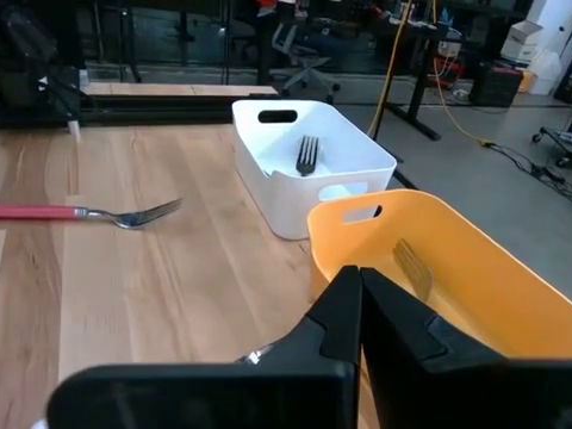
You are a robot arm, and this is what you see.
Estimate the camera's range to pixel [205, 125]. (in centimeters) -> 61.7 cm
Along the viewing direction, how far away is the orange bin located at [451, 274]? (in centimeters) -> 34.6 cm
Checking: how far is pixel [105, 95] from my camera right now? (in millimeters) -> 612 mm
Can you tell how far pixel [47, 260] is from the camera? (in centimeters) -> 34.9 cm
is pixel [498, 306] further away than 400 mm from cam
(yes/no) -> No
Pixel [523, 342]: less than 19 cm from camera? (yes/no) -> No
